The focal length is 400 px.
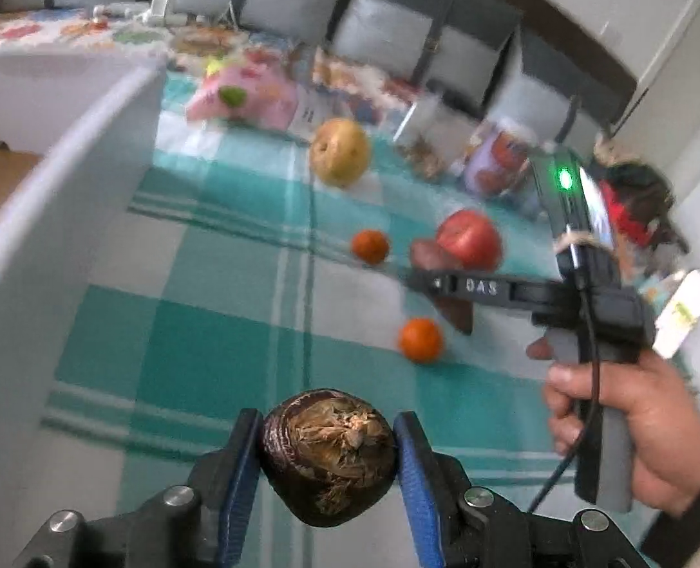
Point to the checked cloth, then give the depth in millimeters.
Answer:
(203, 344), 222 millimeters

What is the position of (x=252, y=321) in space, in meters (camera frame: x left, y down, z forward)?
(0.062, 0.023, 0.248)

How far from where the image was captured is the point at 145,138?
10.39 inches

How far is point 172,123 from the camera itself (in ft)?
1.191

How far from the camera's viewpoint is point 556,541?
61mm

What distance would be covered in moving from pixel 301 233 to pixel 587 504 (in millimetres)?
340

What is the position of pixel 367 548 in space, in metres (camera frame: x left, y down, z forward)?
(-0.011, 0.141, 0.179)

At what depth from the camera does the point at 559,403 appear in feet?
0.686

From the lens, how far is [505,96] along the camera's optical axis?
1.230 m

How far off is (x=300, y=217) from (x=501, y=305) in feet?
0.629

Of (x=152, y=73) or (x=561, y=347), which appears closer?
(x=561, y=347)

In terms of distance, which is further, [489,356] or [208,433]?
[489,356]

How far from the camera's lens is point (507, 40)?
3.689ft

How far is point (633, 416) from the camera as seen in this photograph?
0.523ft

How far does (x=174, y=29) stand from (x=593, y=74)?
1558 millimetres

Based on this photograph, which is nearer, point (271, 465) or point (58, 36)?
point (271, 465)

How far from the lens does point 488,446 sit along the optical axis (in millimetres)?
257

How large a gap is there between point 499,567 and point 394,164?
0.480 metres
